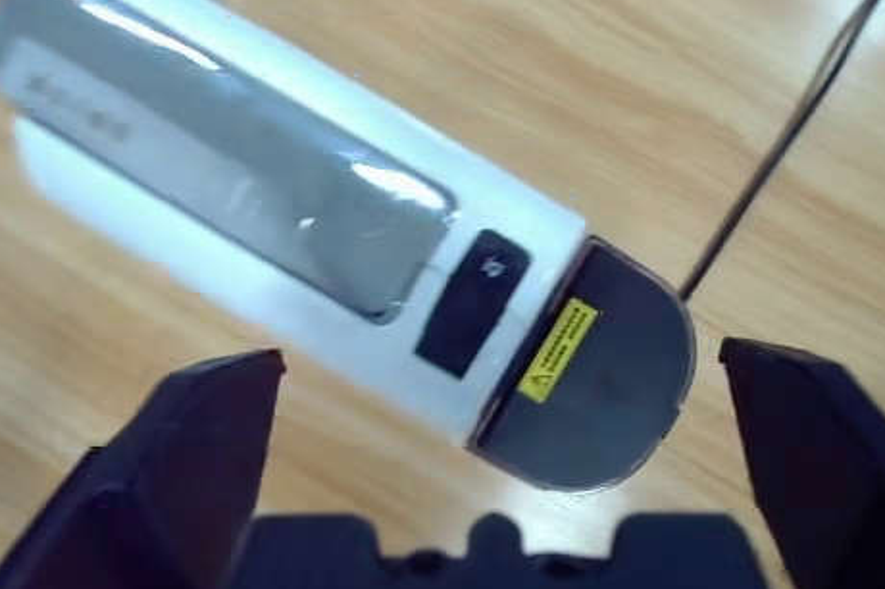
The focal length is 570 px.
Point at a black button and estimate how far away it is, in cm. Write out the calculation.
Pixel: (474, 297)
Endpoints: (438, 364), (507, 239)
Size in the image = √((507 − 438)² + (364 − 239)²) = 143 px
True size ≈ 4.7 cm
Depth = focal length × true size ÷ size in the image = 570 × 4.7 ÷ 143 = 18.7 cm
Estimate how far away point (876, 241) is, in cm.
40.2
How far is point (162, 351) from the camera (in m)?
0.405
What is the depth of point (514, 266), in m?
0.185
